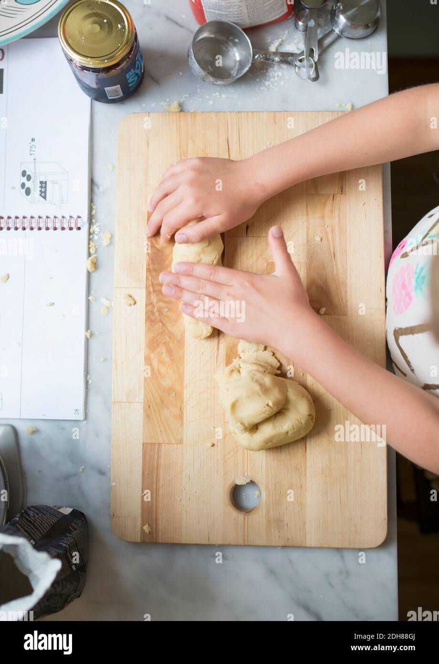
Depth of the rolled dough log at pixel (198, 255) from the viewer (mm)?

Approx. 555 mm.

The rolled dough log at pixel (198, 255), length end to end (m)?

Approx. 0.111 m.

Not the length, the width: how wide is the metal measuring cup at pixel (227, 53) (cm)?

Approx. 6.3 cm.

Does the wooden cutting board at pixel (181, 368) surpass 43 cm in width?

No.

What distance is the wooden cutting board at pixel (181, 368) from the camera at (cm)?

Approx. 57.2 cm.

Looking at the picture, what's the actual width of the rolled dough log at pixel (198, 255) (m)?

Approx. 0.047 m.

